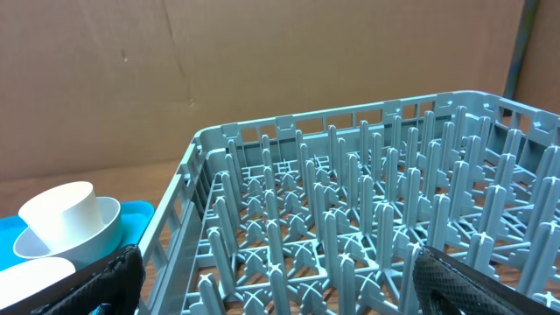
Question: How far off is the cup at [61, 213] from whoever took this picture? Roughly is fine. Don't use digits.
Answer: thirty-three centimetres

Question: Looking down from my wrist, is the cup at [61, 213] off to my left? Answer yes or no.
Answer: yes

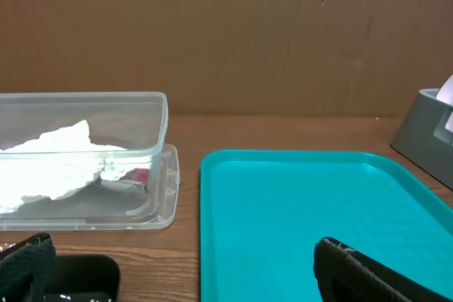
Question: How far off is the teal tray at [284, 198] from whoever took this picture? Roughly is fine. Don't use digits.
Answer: thirty-seven centimetres

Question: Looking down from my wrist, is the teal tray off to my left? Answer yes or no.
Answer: no

